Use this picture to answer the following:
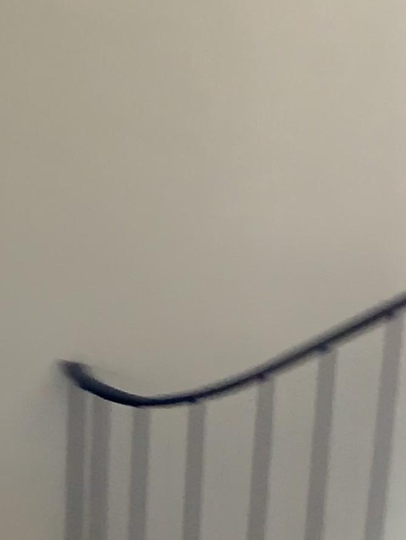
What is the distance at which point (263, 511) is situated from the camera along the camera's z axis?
8.68 ft

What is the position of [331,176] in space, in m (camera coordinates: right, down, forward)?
(0.33, -0.24, 2.48)

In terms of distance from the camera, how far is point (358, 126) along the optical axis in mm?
2465

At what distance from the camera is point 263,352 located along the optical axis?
100 inches

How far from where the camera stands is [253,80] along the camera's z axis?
2410 mm

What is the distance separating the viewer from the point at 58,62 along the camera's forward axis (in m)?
2.34

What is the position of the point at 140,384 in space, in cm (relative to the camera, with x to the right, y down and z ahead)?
(-16, 30, 253)

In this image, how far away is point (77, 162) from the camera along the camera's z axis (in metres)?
2.39

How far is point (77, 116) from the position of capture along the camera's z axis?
2372mm

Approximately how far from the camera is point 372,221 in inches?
99.2

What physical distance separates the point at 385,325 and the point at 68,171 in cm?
92

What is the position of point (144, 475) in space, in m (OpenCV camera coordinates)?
(-0.16, 0.55, 2.58)

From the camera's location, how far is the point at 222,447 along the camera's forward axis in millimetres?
2589
